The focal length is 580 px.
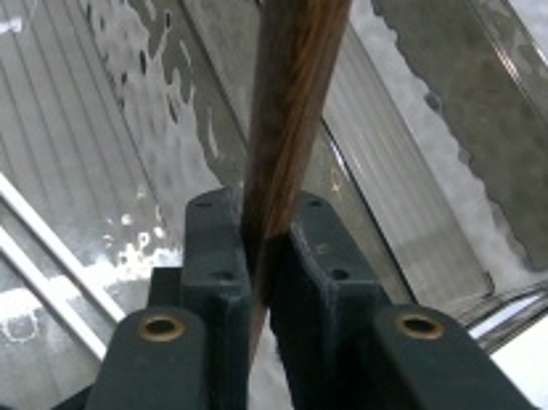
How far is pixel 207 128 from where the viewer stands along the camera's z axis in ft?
0.712

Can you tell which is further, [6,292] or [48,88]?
[48,88]

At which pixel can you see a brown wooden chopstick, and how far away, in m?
(308, 48), 0.067 m

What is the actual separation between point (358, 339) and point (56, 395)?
0.526ft

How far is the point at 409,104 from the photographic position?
370 mm

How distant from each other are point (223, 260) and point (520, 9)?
0.484 meters

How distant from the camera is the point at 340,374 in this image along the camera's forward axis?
8.1cm

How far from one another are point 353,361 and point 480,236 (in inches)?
11.64

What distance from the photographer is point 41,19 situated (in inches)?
10.25

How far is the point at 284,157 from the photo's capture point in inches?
3.17

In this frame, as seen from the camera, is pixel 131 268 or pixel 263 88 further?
pixel 131 268

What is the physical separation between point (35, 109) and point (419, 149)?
0.234 metres

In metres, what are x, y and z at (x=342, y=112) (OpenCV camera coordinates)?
(0.040, -0.055, 0.349)

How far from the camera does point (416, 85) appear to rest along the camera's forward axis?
363 millimetres

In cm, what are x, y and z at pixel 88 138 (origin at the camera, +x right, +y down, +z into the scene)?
(-8.3, -3.0, 25.0)

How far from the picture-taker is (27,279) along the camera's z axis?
0.211 meters

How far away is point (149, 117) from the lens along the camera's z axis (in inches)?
9.70

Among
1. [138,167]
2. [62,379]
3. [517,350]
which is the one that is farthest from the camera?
[517,350]
